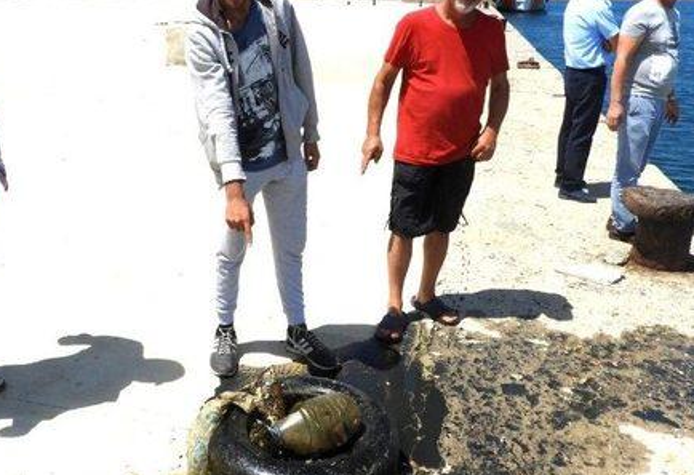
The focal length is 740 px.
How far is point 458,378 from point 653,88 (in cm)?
304

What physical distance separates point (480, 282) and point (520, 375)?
1.27m

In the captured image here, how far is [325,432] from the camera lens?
294 centimetres

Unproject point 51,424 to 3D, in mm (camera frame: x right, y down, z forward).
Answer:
(-1403, 891, 3401)

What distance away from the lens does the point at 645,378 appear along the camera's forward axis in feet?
13.4

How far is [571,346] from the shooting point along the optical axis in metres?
4.39

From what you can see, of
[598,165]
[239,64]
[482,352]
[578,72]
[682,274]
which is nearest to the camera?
[239,64]

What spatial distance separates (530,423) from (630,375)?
817 millimetres

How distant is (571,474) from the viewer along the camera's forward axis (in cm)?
327

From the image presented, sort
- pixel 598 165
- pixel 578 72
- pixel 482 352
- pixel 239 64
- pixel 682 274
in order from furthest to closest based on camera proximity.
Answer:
pixel 598 165 > pixel 578 72 > pixel 682 274 > pixel 482 352 > pixel 239 64

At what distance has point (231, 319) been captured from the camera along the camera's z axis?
4.02 meters

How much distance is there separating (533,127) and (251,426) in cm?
784

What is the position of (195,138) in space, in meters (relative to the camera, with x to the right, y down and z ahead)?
(-1.88, -1.23, 9.04)

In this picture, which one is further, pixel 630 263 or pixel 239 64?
pixel 630 263

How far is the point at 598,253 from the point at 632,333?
1354 mm

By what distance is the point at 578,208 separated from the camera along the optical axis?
685 centimetres

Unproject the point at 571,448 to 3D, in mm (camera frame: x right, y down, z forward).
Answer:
(1017, 961, 3442)

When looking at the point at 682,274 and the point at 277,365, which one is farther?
the point at 682,274

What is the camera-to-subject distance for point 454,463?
3.31 m

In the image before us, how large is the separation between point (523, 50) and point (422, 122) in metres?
15.3

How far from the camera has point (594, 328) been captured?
15.1ft

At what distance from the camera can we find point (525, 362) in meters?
4.19

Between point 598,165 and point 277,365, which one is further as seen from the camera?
point 598,165
